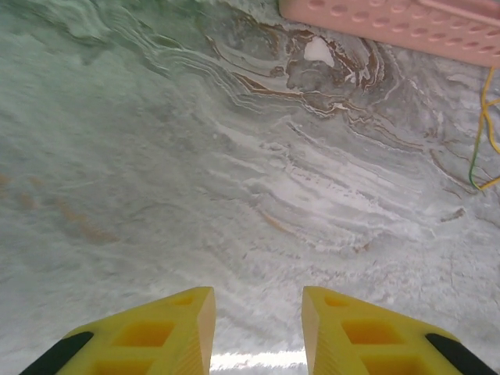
For the fingers to point straight at the salmon-pink basket located at column 451, row 29, how much horizontal and vertical travel is needed? Reply in plain English.
=> Shift it 117 mm to the right and 79 mm up.
How much farther forward along the tool axis is the salmon-pink basket located at column 451, row 29 than the fingertips? Reply in plain English.
=> Approx. 140 mm.
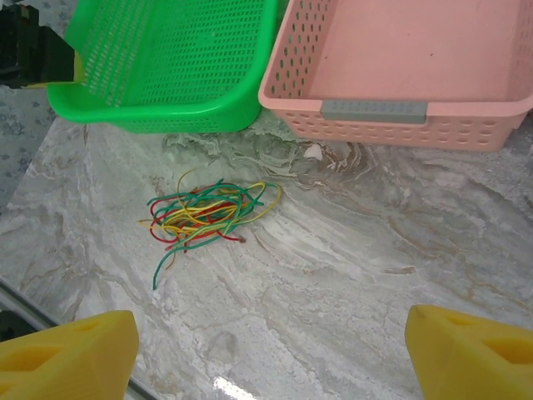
For the fingers to point straight at the salmon-pink basket located at column 405, row 72, how much horizontal and vertical travel is needed? Reply in plain English.
=> Shift it 143 mm to the right and 49 mm up.
How much farther forward along the tool axis is the salmon-pink basket located at column 405, row 72 than the fingertips? Reply in plain English.
=> Approx. 289 mm.
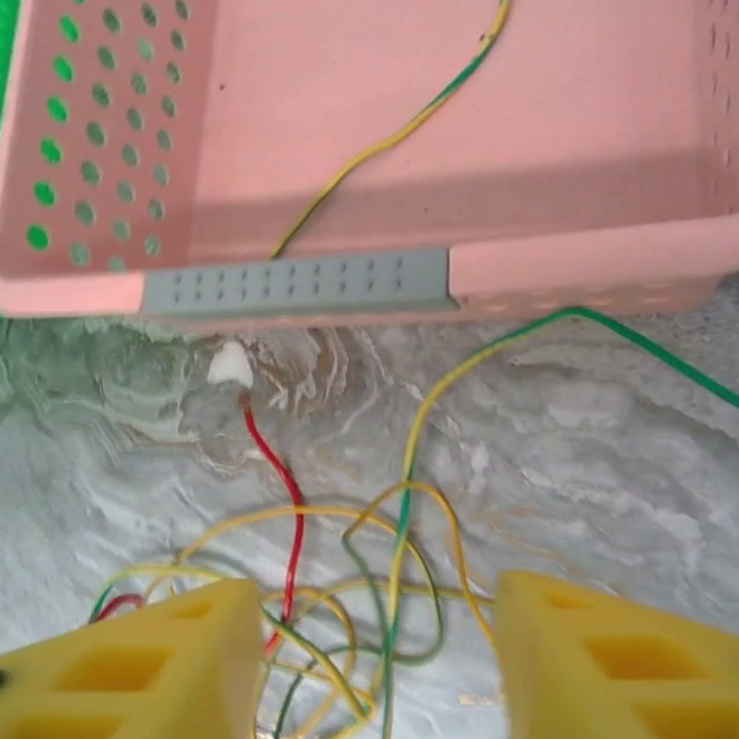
For the fingers to point straight at the salmon-pink basket located at column 629, row 154, how much horizontal and vertical travel is needed? Reply in plain English.
=> Shift it 82 mm to the right and 53 mm up.
How much farther forward along the tool axis is the salmon-pink basket located at column 629, row 154 than the fingertips? Reply in plain English.
=> Approx. 134 mm.
